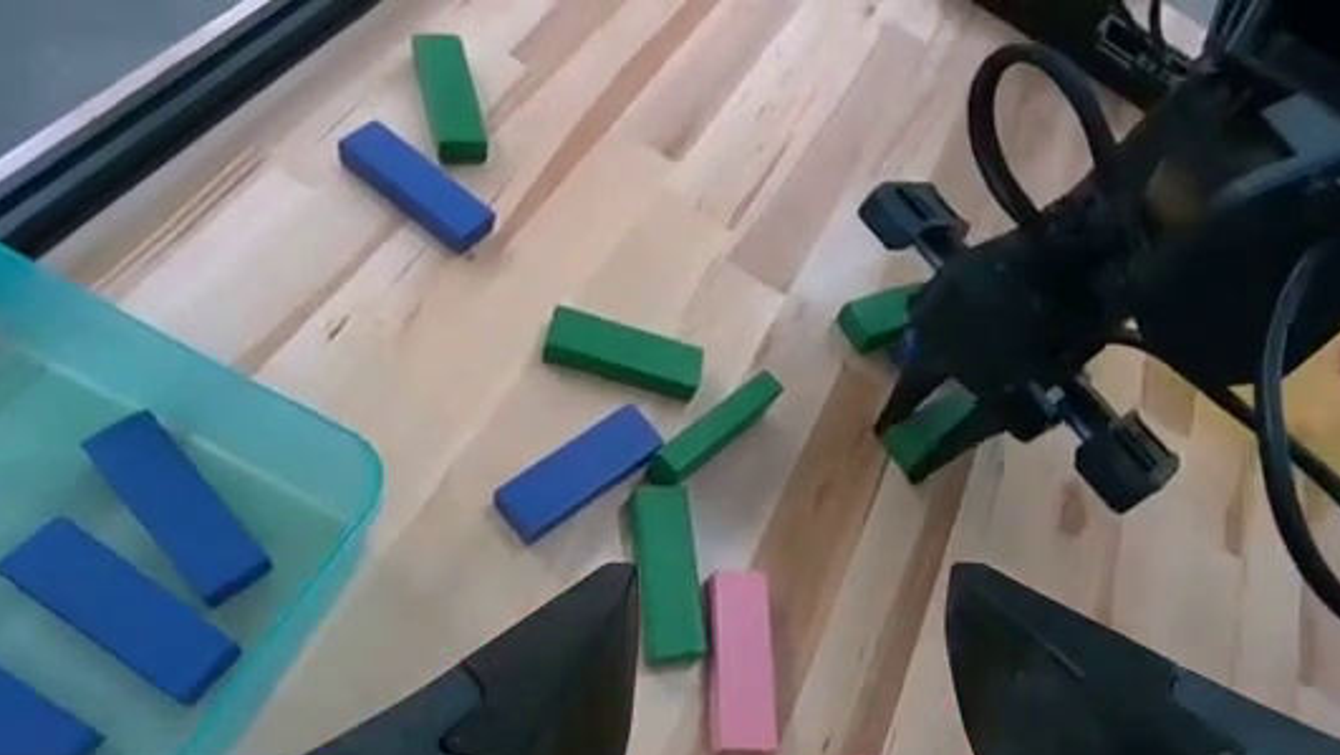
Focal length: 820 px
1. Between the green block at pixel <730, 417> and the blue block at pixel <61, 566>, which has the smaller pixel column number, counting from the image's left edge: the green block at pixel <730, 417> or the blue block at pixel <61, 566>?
The blue block
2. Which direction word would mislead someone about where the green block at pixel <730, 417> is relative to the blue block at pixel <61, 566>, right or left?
Left
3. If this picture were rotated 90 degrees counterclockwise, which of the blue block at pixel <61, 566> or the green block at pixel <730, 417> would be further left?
The green block
